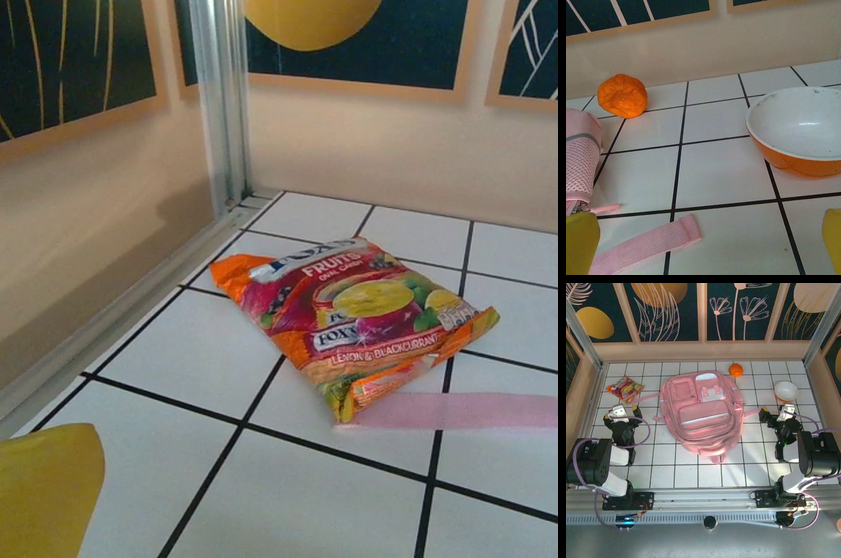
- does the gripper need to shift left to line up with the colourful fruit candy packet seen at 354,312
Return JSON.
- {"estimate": false}
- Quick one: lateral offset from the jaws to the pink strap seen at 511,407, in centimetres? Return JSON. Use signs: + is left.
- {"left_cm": -10.4}
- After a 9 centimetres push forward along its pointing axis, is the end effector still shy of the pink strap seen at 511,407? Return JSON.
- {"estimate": true}
